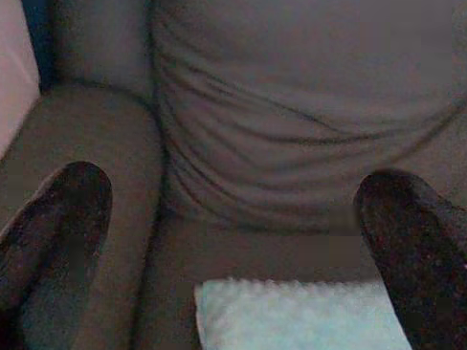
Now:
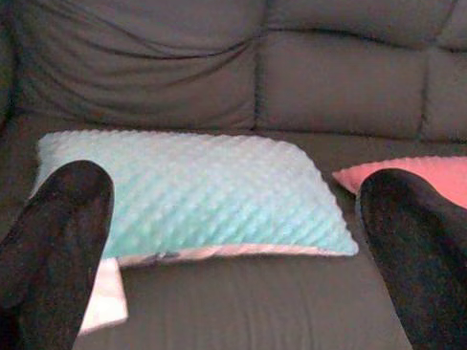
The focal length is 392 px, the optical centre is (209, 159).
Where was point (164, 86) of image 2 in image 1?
[349, 178]
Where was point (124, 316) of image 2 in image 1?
out of view
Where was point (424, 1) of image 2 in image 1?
out of view
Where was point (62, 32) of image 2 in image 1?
[219, 122]
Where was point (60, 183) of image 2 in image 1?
on the gripper
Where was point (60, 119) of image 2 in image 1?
[217, 227]
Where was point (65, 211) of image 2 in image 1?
on the gripper
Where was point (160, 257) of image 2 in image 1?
out of view
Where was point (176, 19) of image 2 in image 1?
[369, 88]
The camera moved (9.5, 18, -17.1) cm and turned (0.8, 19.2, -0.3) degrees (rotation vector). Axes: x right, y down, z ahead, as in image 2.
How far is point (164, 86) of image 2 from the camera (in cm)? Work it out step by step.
In image 1: (349, 178)
Lens distortion: small
Corrected for the turn = (349, 178) rotated by (-0.8, -19.2, 0.3) degrees = (212, 183)
Disparity in y = 183 - 86 = 97 px
Pixels from centre = 183 - 159 = 24 px
Depth = (focal length · move down - pixels from centre · move ahead) / disparity = (392 · 18 - 24 · (-17.1)) / 97 = (7056 - (-410.4)) / 97 = 7466.4 / 97 = 77.0 cm
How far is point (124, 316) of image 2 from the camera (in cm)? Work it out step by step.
In image 1: out of view, so can't triangulate
Estimated depth ≈ 40.5 cm
